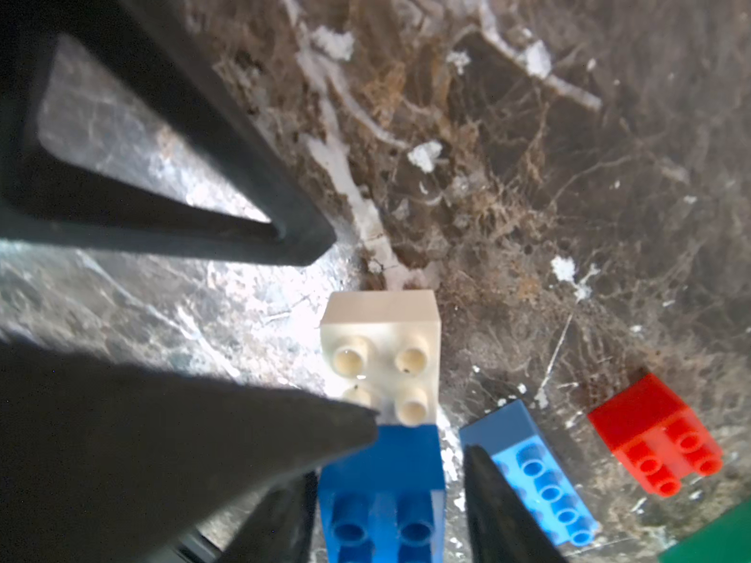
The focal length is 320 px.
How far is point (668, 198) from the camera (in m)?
0.108
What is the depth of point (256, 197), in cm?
7.1
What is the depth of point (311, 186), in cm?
10.7
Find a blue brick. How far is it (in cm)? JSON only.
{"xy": [506, 433], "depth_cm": 13.1}
